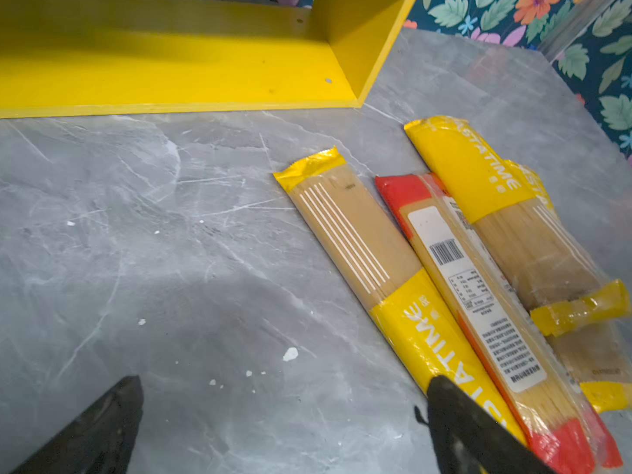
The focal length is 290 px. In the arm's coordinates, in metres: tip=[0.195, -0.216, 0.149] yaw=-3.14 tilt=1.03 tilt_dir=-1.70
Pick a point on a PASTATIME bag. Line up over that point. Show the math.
PASTATIME bag: at (395, 296)
Where the gripper would land: (240, 408)
Gap right in the image ≈ 0.125 m
Gap up in the image ≈ 0.077 m
Image right, in the arm's axes = (cos(yaw), sin(yaw)) = (cos(-3.14), sin(-3.14)) = (-1.000, -0.002)
Image up, in the arm's axes = (-sin(yaw), cos(yaw)) = (0.002, -1.000)
Move = gap right * image right + gap up * image up = 0.125 * (-1.000, -0.002) + 0.077 * (0.002, -1.000) = (-0.125, -0.077) m
Target = tip + move = (0.195, -0.216) + (-0.125, -0.077) = (0.070, -0.293) m
Distance to move = sqrt((-0.125)^2 + (-0.077)^2) = 0.147 m
Lined up before the move (within 0.02 m)? 0.147 >= 0.02, so no
